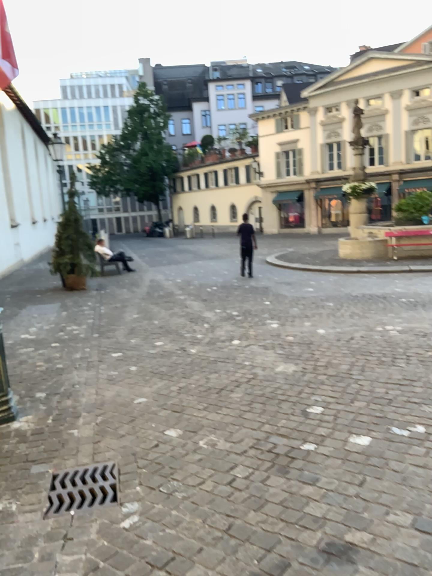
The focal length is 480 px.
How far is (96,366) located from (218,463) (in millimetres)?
2549

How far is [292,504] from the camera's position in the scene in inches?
91.2

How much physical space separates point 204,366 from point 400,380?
1801 millimetres

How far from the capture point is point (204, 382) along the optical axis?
427 cm

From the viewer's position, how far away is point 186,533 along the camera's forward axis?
7.01ft

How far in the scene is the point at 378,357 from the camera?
461cm

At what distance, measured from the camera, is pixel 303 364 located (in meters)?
4.58

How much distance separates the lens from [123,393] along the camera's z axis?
414 cm

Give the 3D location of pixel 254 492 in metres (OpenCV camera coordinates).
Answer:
(0.20, 1.07, 2.44)

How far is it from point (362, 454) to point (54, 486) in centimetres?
174

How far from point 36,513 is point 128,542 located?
59 cm

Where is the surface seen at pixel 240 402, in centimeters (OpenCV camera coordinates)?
(20, 94, 373)

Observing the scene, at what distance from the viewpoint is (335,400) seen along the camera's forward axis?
3.63 metres

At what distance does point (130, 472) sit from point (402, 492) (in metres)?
1.45

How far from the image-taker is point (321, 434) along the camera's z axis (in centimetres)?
307

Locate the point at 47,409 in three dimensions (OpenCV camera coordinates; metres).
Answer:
(-1.35, 1.03, 3.87)

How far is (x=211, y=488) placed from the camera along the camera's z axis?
250cm
